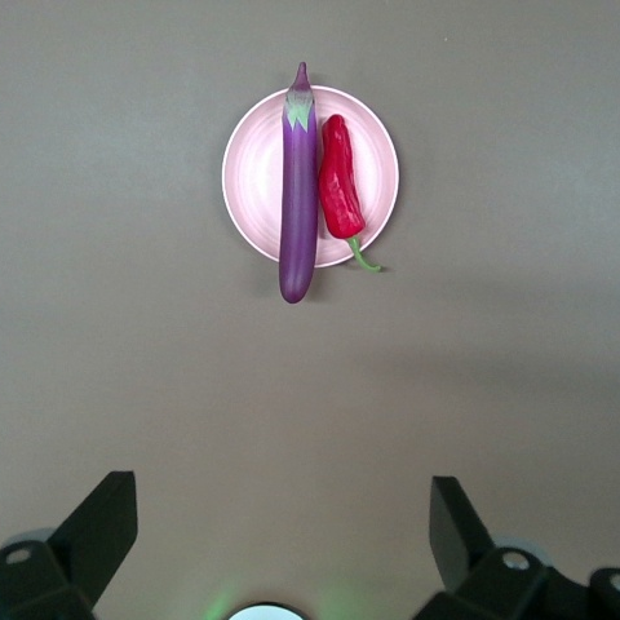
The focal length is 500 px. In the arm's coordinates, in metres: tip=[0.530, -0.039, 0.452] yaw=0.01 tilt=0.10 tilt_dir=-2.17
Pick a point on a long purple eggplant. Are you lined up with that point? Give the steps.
Long purple eggplant: pixel (299, 226)
Where the gripper would land: (328, 304)
Gap right in the picture ≈ -0.028 m
Gap up in the picture ≈ 0.093 m
Picture right, in the arm's axes = (cos(yaw), sin(yaw)) = (cos(0.01), sin(0.01)) = (1.000, 0.010)
Picture up, in the arm's axes = (-sin(yaw), cos(yaw)) = (-0.010, 1.000)
Move = gap right × picture right + gap up × picture up = -0.028 × (1.000, 0.010) + 0.093 × (-0.010, 1.000) = (-0.029, 0.093) m
Target = tip + move = (0.530, -0.039) + (-0.029, 0.093) = (0.501, 0.054) m
Length of the move = √((-0.029)² + 0.093²) = 0.097 m
Lined up (within 0.02 m)? 0.097 ≥ 0.02, so no
